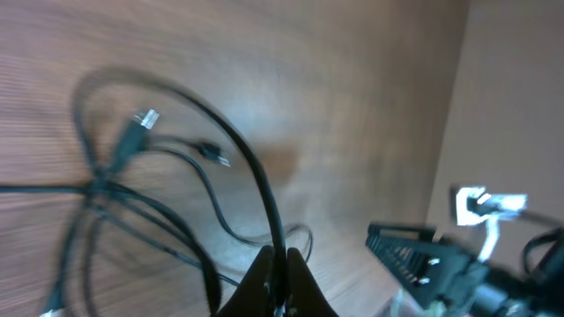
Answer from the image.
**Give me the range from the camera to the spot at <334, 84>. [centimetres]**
approximately 37.4 cm

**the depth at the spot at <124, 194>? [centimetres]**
approximately 21.4 cm

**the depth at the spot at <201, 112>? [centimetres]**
approximately 24.6 cm

